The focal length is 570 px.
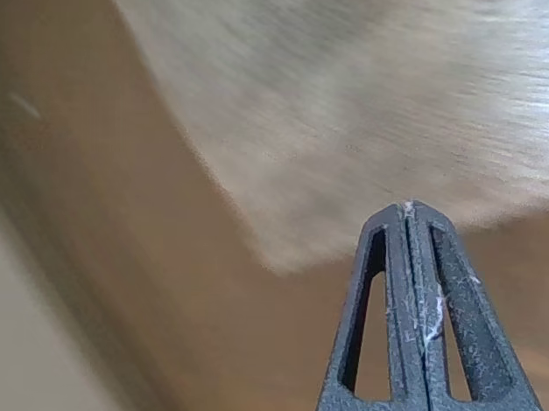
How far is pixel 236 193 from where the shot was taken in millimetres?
501

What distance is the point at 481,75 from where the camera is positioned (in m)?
0.293

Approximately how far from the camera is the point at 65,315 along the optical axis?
2.693ft

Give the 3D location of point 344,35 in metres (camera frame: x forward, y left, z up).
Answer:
(0.346, -0.043, 0.103)

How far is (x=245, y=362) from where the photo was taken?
2.108 ft

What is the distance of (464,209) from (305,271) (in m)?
0.185

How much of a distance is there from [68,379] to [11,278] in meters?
0.157

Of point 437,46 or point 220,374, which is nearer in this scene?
point 437,46

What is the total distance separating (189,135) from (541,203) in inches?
12.20

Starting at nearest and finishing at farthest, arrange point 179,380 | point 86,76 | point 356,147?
point 356,147
point 86,76
point 179,380

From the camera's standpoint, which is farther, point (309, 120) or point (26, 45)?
point (26, 45)

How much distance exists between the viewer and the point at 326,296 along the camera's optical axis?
18.98 inches

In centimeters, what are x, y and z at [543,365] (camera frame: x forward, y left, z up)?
(35.0, -18.0, -10.7)

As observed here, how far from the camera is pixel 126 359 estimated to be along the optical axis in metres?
0.846

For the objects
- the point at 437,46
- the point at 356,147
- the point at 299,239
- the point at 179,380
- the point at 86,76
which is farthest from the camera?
the point at 179,380

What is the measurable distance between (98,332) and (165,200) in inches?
12.80

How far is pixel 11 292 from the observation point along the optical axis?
0.796 m

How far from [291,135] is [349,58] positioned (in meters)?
0.085

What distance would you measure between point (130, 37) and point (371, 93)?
25.6 centimetres

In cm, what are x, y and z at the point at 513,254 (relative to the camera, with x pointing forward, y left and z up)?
(33.2, -14.9, -3.0)

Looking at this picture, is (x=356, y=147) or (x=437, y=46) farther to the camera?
(x=356, y=147)

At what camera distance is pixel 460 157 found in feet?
1.057

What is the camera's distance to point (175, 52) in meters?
0.472
